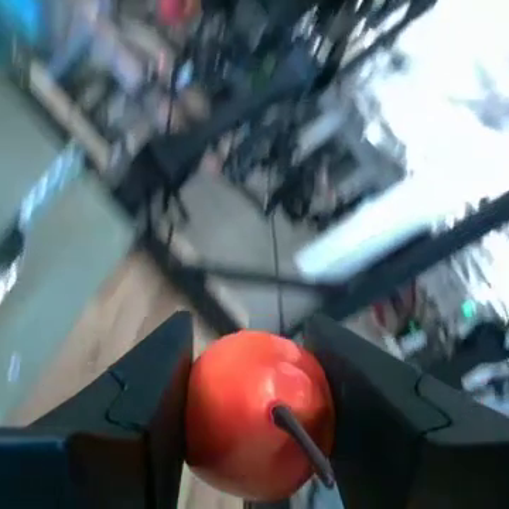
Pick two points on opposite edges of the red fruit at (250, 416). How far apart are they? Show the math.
Real size: about 2.6 cm
Edge pixels: (187, 416), (332, 416)
Size in the image = 332 - 187 = 145 px
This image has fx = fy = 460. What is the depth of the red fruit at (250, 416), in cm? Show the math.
Depth = focal length * real size / size in the image = 460 * 2.6 / 145 = 8.2 cm
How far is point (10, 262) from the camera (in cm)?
24.0
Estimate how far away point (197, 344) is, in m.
0.709
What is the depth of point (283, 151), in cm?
209.1
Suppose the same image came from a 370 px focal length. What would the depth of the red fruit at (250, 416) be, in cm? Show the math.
Depth = focal length * real size / size in the image = 370 * 2.6 / 145 = 6.6 cm
